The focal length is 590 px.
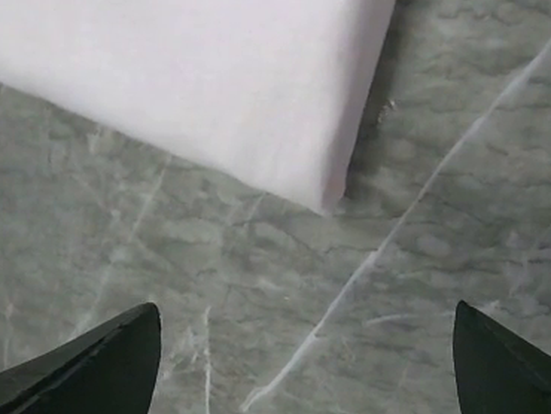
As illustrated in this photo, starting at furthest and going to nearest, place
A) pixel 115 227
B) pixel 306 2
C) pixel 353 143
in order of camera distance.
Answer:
pixel 115 227, pixel 353 143, pixel 306 2

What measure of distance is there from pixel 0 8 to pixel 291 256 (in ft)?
0.378

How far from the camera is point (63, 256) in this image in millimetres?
256

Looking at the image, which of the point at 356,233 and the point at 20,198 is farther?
the point at 20,198

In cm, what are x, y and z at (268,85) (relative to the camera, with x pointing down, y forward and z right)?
(-3.2, 15.9, -0.1)

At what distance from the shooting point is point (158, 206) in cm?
22.0

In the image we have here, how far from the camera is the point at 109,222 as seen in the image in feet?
0.773

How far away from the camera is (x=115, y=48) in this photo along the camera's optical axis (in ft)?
0.570

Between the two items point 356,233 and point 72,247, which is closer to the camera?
point 356,233

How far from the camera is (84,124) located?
0.223m

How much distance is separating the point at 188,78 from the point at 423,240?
83 mm

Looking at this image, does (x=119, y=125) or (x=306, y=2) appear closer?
(x=306, y=2)

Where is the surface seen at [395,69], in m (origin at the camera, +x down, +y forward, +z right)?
(-0.038, 0.162, 0.033)

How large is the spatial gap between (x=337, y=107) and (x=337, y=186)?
1.00 inches

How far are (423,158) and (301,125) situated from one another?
37 mm

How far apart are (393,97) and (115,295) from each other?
0.486ft

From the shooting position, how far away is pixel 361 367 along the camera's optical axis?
204 mm

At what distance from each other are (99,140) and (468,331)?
0.153 m

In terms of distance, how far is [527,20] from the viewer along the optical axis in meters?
0.143

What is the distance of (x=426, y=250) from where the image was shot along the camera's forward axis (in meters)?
0.177

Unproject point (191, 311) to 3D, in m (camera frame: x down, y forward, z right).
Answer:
(0.042, 0.233, -0.033)

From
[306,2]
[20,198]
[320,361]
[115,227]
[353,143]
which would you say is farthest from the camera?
[20,198]

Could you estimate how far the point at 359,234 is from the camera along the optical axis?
18.6 cm
